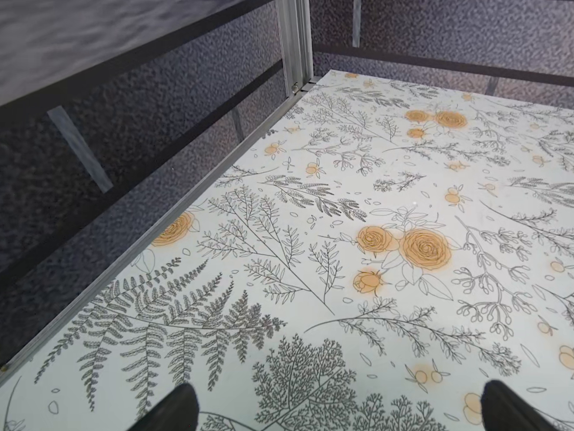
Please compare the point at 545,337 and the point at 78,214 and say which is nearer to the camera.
the point at 545,337
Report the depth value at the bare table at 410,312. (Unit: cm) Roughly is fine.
18 centimeters
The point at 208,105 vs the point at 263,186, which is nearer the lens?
the point at 263,186
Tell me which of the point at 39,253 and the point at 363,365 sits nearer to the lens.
the point at 363,365
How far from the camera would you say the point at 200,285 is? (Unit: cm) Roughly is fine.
22 centimeters
